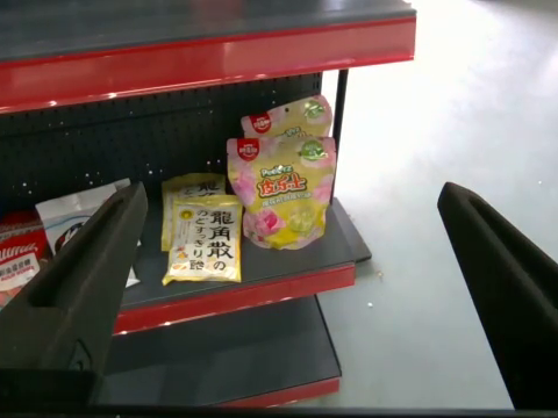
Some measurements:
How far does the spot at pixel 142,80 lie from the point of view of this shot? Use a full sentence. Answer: The spot at pixel 142,80 sits 0.338 m from the camera.
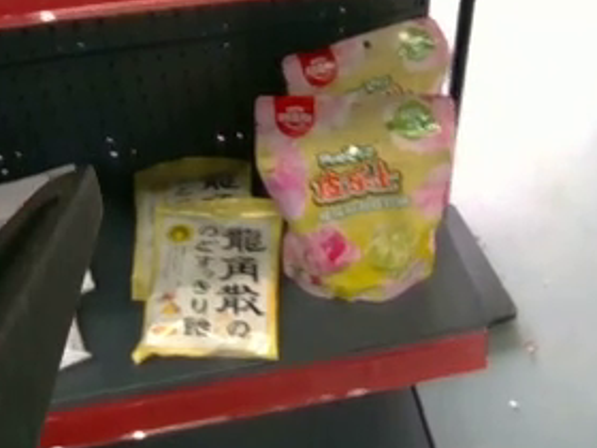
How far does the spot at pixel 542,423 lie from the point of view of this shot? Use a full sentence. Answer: The spot at pixel 542,423 sits 1.188 m from the camera.
